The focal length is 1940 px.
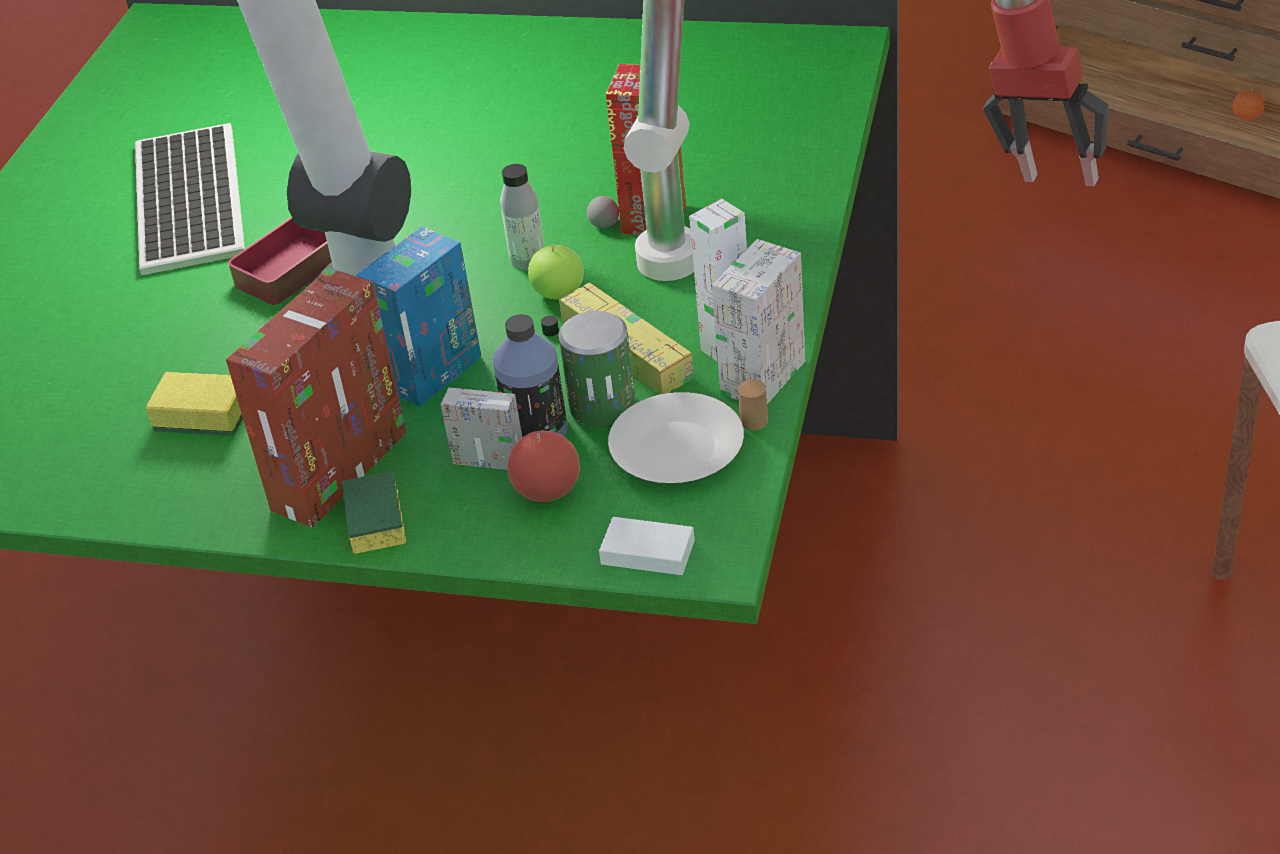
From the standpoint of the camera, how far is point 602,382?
207.3cm

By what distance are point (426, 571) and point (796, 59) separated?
1036 millimetres

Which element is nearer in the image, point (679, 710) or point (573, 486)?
point (573, 486)

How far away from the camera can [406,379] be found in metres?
2.156

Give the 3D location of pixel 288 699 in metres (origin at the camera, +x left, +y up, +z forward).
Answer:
(0.525, -0.407, 2.899)

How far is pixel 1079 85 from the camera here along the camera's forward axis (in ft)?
6.510

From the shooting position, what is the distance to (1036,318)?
3.415 metres

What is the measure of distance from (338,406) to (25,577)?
1.348 meters

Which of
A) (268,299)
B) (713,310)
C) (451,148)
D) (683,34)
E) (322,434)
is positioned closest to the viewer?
(322,434)

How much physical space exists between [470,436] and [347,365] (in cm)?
15.2

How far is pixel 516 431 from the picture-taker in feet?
6.756

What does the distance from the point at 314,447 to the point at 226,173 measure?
0.675 metres

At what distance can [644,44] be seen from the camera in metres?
2.115

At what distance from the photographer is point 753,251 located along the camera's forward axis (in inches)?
81.94

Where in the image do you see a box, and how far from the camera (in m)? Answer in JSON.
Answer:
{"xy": [645, 341], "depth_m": 2.164}

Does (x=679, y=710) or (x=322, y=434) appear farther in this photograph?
(x=679, y=710)

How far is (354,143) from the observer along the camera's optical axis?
7.026 feet

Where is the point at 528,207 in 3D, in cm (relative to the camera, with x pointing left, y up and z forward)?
(13.2, 25.9, 229.2)
